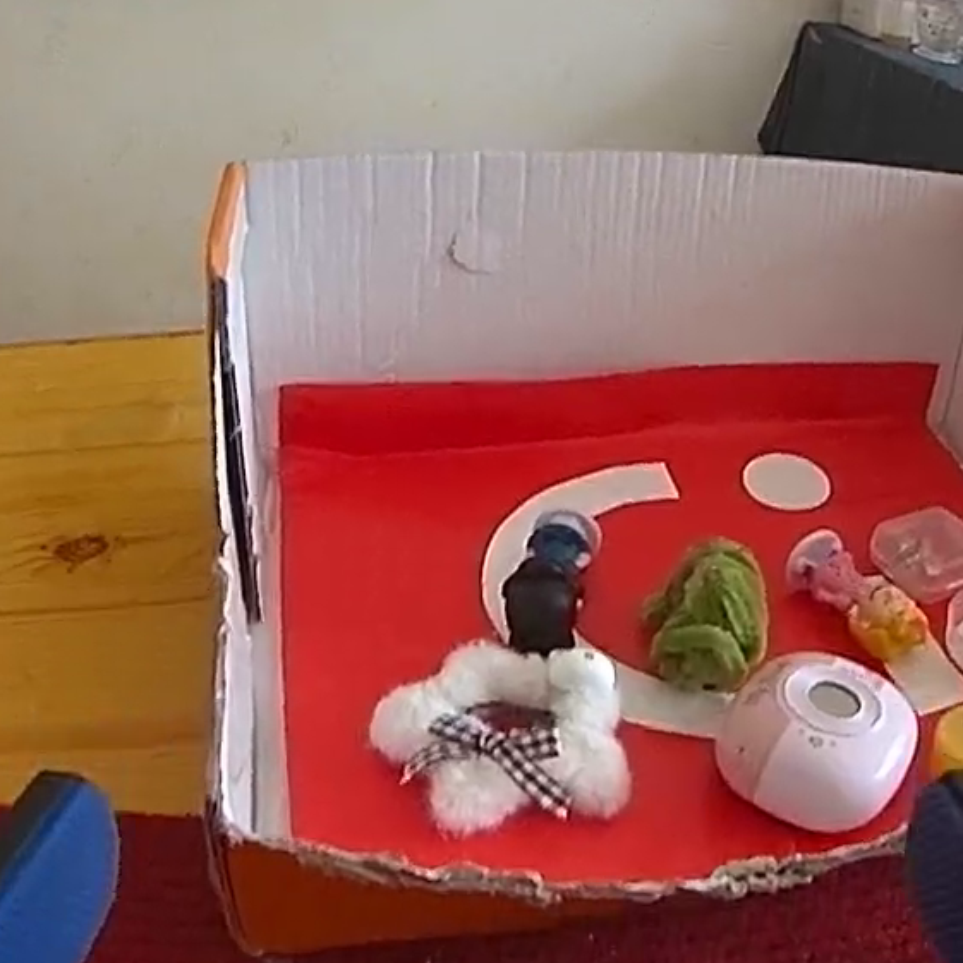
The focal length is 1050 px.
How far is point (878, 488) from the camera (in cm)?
36.9
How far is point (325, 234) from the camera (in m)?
0.329
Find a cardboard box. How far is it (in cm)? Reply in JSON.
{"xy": [424, 263], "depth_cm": 34.4}
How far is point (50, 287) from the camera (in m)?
1.306
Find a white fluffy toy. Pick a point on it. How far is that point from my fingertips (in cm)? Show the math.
Where the fingertips would meet: pixel (507, 766), depth ≈ 13.1 cm
White fluffy toy: pixel (502, 737), depth ≈ 23.4 cm
Ahead = object depth - fingertip depth = 23.4 - 13.1 = 10.3 cm
Right of the fingertips ≈ -0.1 cm
Down from the fingertips ≈ 2.1 cm
Straight-line distance = √(ahead² + right² + down²) = √(10.3² + (-0.1)² + 2.1²) = 10.5 cm
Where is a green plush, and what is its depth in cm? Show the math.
Location: (711, 620)
Edge pixels: (705, 541), (705, 690)
Size in the image = 690 - 541 = 149 px
Physical size ≈ 4.0 cm
Depth = focal length × physical size / size in the image = 1050 × 4.0 / 149 = 28.2 cm
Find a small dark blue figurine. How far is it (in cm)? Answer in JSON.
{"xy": [539, 598], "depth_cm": 28.0}
